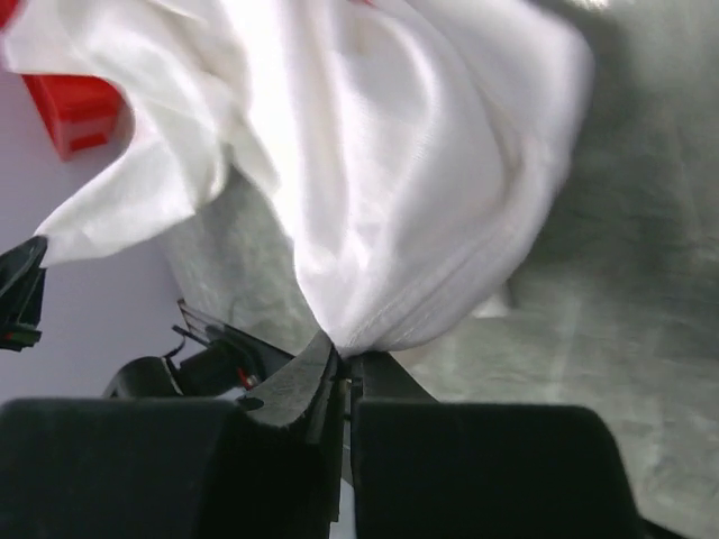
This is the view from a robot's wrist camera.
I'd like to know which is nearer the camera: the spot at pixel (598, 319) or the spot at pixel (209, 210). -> The spot at pixel (598, 319).
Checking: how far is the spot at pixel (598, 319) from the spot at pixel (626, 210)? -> 3.9 cm.
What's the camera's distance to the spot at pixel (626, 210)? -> 12.1 cm.
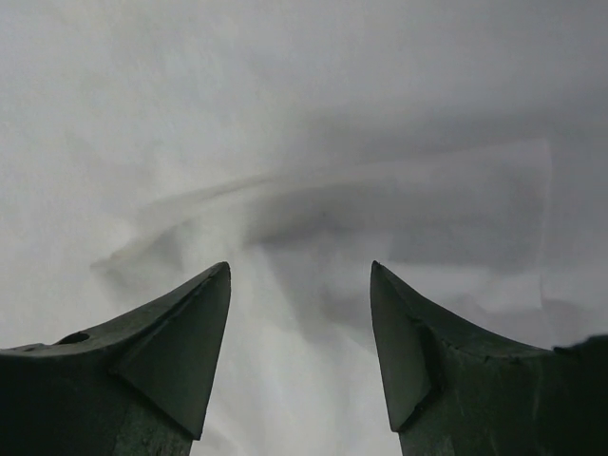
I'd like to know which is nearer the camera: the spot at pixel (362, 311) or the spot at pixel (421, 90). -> The spot at pixel (421, 90).
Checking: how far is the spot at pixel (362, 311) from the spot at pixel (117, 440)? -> 11.6 cm.
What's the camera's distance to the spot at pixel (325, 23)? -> 12.5 cm.
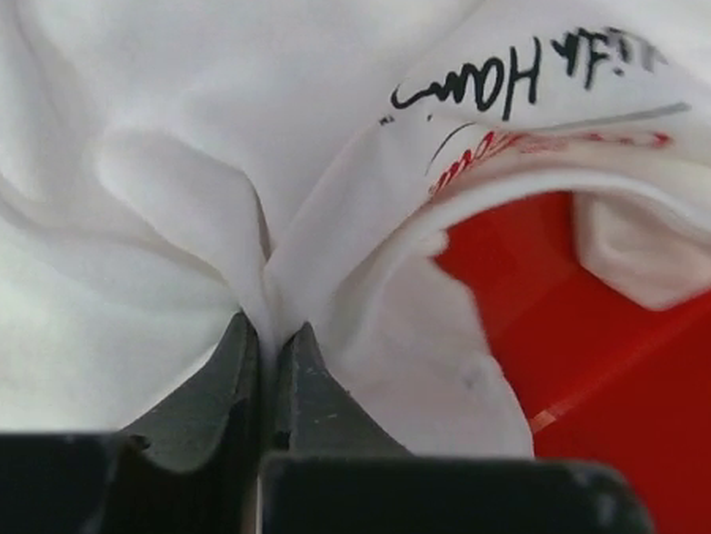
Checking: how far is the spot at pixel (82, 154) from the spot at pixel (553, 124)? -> 11.7 cm.
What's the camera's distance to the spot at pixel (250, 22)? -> 15.1 cm.
